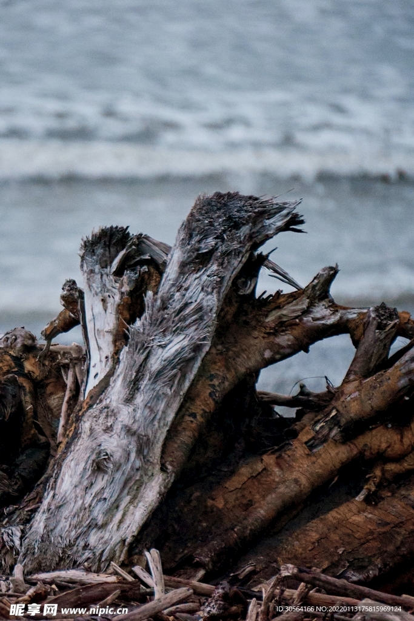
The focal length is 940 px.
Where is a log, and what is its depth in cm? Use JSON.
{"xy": [142, 382], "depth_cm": 233.2}
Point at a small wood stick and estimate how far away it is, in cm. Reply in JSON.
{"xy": [66, 402], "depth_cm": 267.6}
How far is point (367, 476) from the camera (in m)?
2.426
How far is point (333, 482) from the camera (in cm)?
242.4
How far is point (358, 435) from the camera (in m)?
2.420
